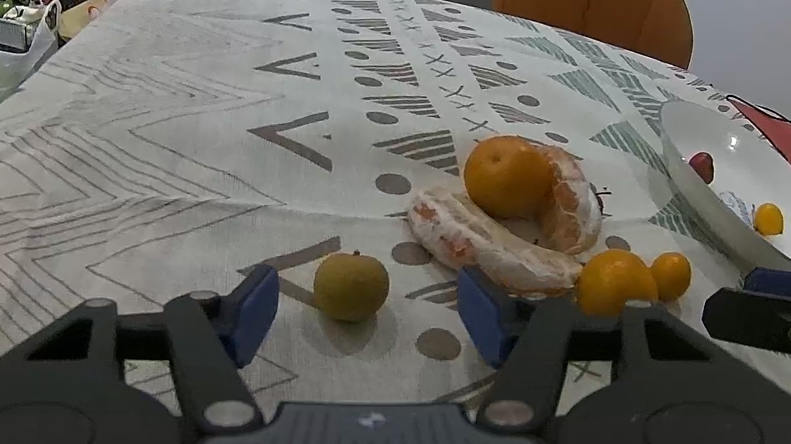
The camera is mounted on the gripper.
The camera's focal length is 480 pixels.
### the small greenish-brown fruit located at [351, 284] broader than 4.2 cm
nope

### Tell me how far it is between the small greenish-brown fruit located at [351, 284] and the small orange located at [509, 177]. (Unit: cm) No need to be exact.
10 cm

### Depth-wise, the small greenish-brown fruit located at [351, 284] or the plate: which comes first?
the small greenish-brown fruit

